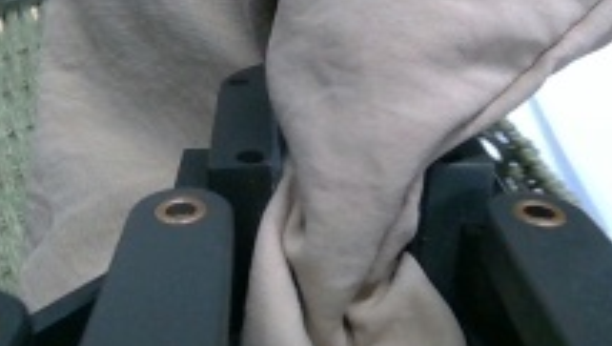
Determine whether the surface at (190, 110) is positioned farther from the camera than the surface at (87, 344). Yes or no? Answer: yes
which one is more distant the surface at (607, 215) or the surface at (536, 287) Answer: the surface at (607, 215)
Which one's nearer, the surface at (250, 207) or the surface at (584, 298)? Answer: the surface at (584, 298)
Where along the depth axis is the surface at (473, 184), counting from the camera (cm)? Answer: about 8 cm
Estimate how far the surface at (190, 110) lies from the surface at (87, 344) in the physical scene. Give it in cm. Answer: about 8 cm
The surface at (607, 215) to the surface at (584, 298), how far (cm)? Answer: about 31 cm
